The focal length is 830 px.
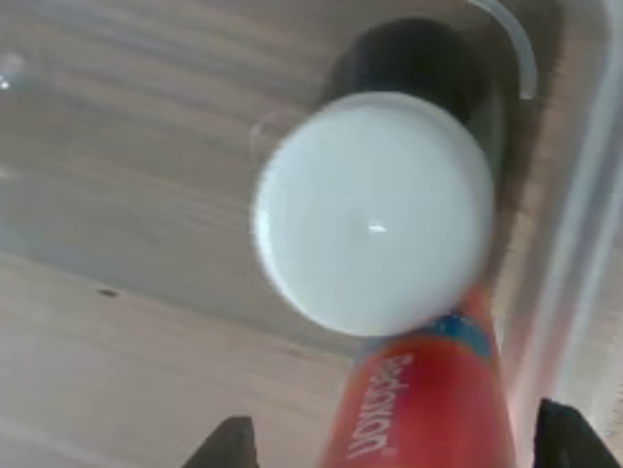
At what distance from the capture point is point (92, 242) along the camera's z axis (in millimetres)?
244

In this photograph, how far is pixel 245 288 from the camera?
0.236m

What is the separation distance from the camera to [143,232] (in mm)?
240

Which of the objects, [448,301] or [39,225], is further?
[39,225]

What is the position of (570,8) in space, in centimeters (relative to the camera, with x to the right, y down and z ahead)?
(6.5, -5.6, 19.8)

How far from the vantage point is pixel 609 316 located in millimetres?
213

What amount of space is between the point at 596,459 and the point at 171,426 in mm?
187

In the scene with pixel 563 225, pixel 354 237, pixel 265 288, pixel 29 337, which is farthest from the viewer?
pixel 29 337

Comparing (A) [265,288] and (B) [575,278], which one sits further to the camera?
(A) [265,288]

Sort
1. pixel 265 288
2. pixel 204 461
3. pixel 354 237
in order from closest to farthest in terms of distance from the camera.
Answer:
pixel 204 461 → pixel 354 237 → pixel 265 288

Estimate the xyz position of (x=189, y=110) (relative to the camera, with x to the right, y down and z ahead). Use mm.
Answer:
(-33, -34, 228)

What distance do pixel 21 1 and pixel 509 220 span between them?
14.9 cm

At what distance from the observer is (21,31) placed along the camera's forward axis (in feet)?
0.771

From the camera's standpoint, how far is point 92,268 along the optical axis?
0.807ft

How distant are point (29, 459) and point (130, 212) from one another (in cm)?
8.7

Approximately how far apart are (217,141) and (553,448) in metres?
0.159

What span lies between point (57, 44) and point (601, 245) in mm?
159

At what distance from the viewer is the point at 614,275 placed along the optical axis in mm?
210

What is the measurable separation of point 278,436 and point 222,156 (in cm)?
8.2

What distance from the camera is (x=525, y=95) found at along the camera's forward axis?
205mm

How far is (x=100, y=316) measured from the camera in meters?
0.249

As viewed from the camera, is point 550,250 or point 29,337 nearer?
point 550,250

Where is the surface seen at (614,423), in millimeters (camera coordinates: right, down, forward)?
(81, 50, 219)
